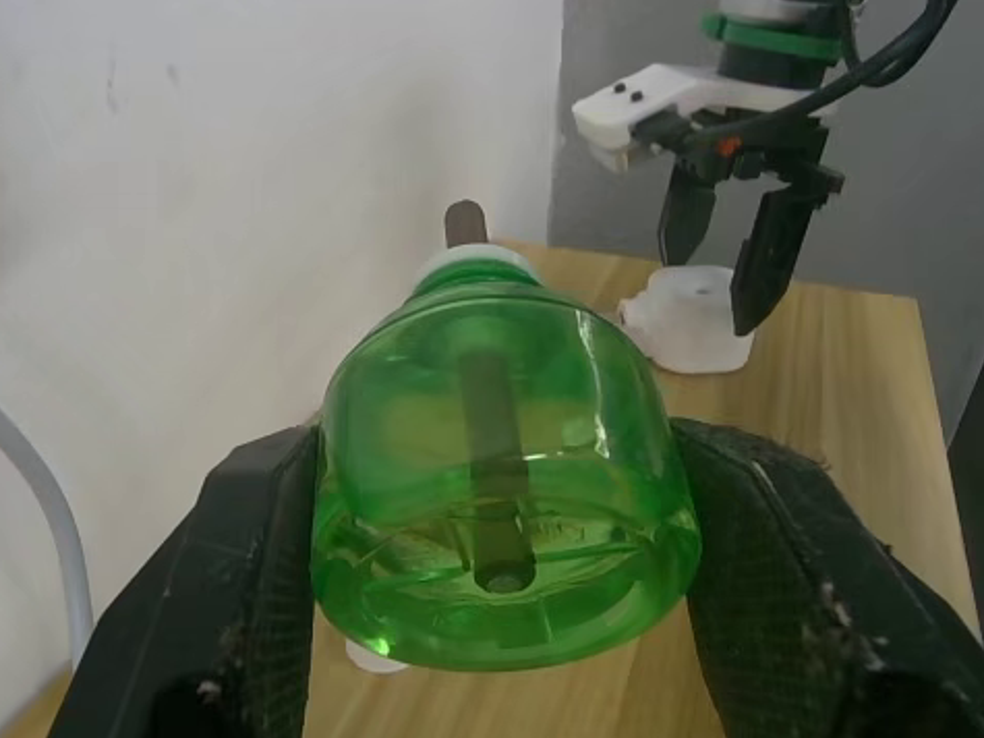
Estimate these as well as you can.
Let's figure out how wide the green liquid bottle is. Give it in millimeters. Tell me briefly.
The physical width of the green liquid bottle comes out to 37 millimetres.
